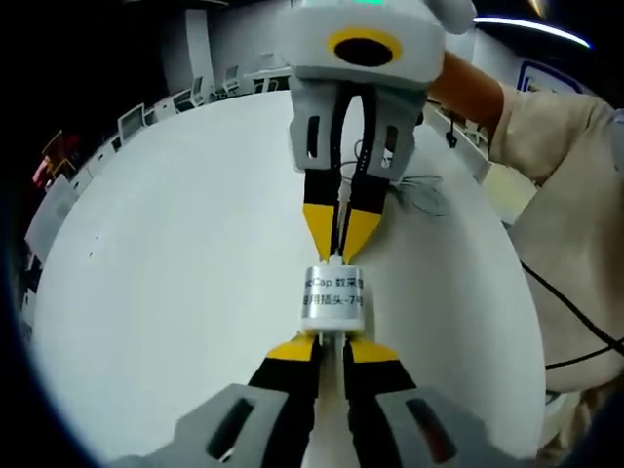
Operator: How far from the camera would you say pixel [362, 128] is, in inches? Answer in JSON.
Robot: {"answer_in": 13}
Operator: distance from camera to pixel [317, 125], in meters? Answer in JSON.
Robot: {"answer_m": 0.11}
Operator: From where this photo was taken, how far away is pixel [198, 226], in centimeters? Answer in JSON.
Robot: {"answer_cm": 19}
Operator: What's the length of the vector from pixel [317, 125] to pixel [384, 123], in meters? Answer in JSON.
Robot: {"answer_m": 0.04}
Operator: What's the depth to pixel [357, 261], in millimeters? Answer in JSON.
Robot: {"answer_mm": 167}
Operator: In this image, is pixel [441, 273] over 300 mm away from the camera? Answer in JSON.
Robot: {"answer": false}
